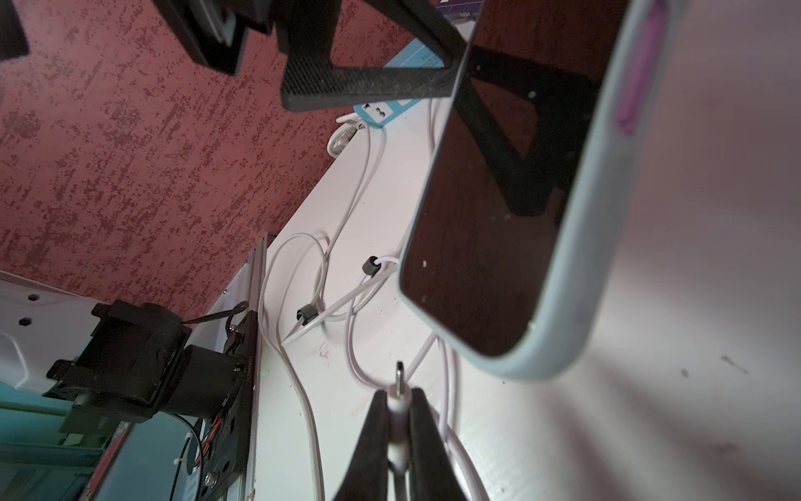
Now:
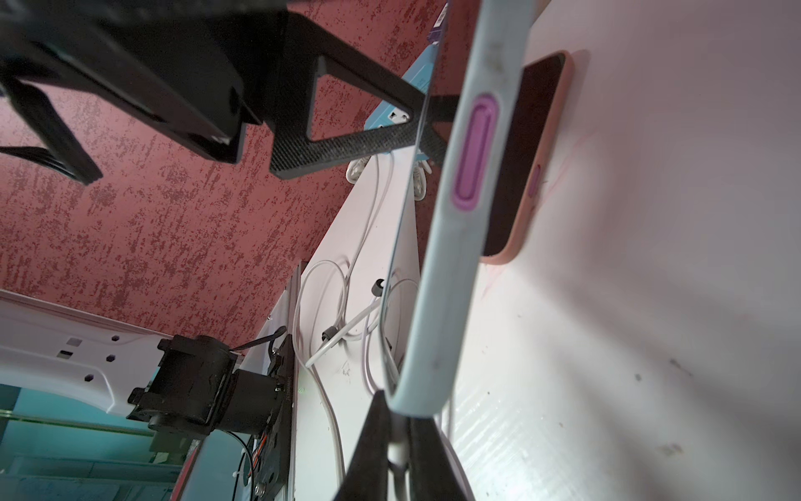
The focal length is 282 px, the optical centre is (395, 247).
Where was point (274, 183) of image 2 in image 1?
[245, 144]
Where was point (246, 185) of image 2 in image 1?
[211, 141]
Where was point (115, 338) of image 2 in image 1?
[33, 297]
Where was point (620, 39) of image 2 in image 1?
hidden
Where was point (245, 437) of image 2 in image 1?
[193, 420]
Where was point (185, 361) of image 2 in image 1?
[126, 332]
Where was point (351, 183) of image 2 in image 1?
[331, 156]
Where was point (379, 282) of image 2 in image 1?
[373, 259]
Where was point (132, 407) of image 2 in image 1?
[52, 383]
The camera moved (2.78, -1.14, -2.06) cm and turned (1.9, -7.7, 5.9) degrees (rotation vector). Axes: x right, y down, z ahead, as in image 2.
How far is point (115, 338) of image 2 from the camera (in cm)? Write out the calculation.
Match in image 1: (33, 297)
Lens distortion: small
Without the rotation = (33, 297) rotated by (-1.9, 7.7, -5.9) degrees = (123, 329)
Disparity in y = 329 - 338 = -9 px, too small to triangulate
Depth by eye: about 28.2 cm
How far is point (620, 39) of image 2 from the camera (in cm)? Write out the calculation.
Match in image 1: hidden, so can't triangulate
Depth by eye: about 16.2 cm
